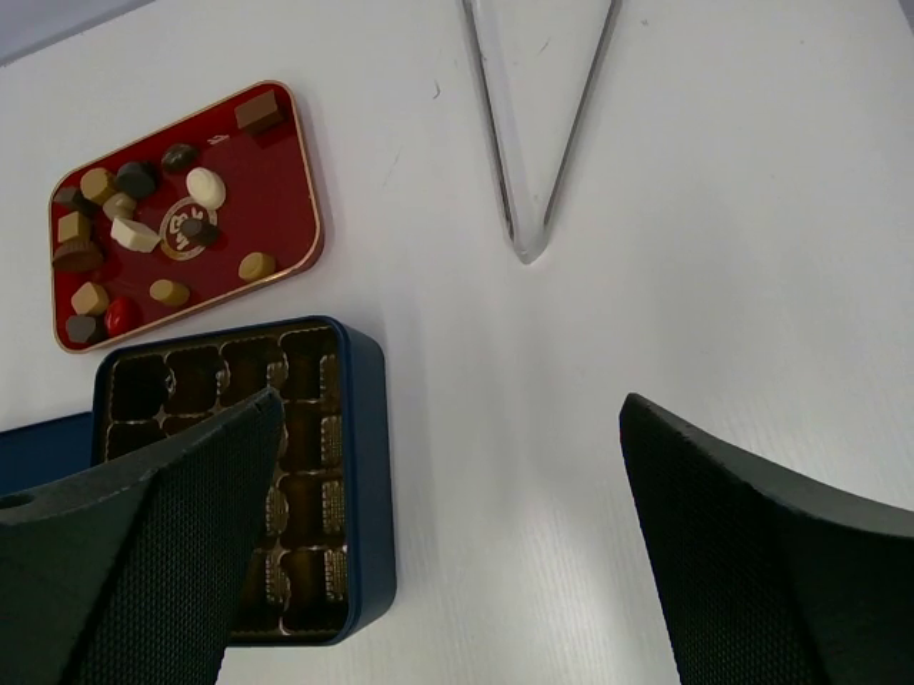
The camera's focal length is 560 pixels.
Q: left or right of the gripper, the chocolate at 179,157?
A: left
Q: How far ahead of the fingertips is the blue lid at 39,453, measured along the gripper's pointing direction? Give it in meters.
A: 0.130 meters
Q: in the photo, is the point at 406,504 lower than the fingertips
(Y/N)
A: Y
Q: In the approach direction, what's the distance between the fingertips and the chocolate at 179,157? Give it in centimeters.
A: 32.1 centimeters
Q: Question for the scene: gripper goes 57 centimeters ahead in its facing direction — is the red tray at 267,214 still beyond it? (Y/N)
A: N
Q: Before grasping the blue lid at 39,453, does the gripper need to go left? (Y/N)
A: Y
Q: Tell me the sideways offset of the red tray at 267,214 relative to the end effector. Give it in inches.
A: 5.7 inches to the left
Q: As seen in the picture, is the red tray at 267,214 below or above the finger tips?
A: above
